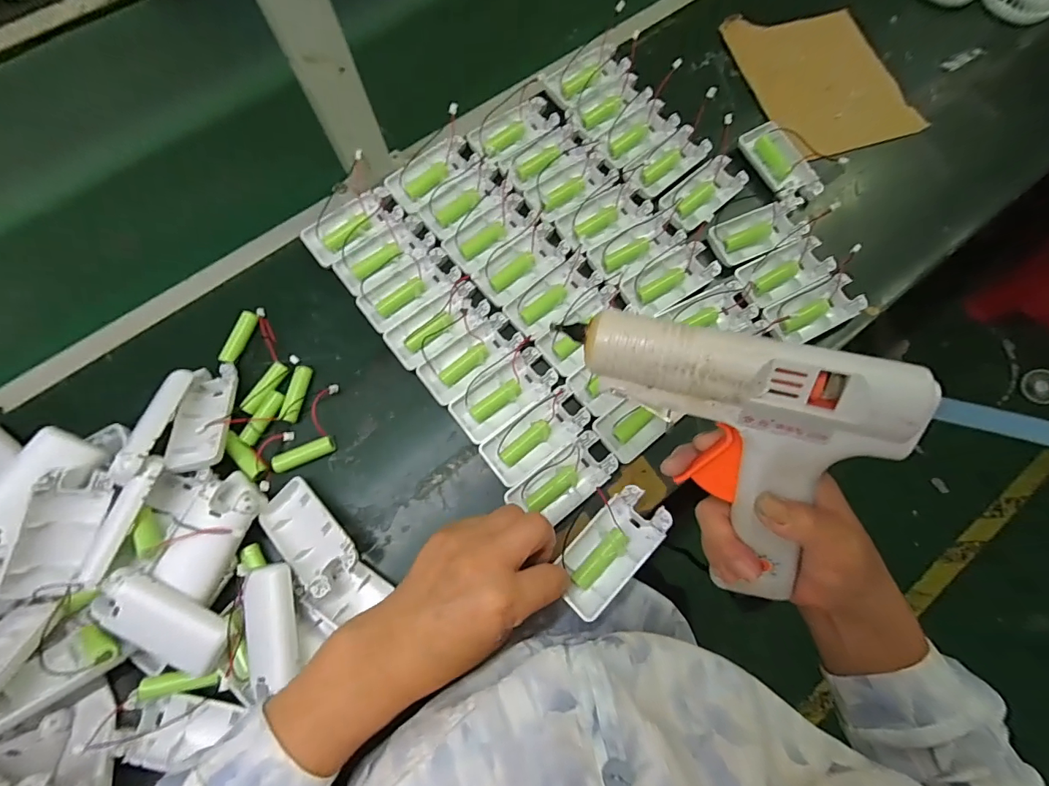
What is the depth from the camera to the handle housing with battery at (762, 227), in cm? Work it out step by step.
Edges: (714, 254), (805, 219)
True size across the view ≈ 9.6 cm
Size in the image = √((805 − 714)² + (254 − 219)²) = 97 px
Focal length ≈ 460 px
Distance from the camera = focal length × true size ÷ size in the image = 460 × 9.6 ÷ 97 = 45.5 cm
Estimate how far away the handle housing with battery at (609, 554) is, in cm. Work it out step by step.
Edges: (662, 507), (573, 611)
True size across the view ≈ 10.0 cm
Size in the image = √((662 − 573)² + (611 − 507)²) = 137 px
Distance from the camera = focal length × true size ÷ size in the image = 460 × 10.0 ÷ 137 = 33.6 cm
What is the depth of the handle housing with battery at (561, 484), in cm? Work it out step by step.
Edges: (506, 503), (596, 436)
True size across the view ≈ 9.5 cm
Size in the image = √((596 − 506)² + (503 − 436)²) = 112 px
Distance from the camera = focal length × true size ÷ size in the image = 460 × 9.5 ÷ 112 = 39.0 cm
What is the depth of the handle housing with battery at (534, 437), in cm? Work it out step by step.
Edges: (492, 471), (581, 406)
True size across the view ≈ 9.8 cm
Size in the image = √((581 − 492)² + (471 − 406)²) = 110 px
Distance from the camera = focal length × true size ÷ size in the image = 460 × 9.8 ÷ 110 = 41.0 cm
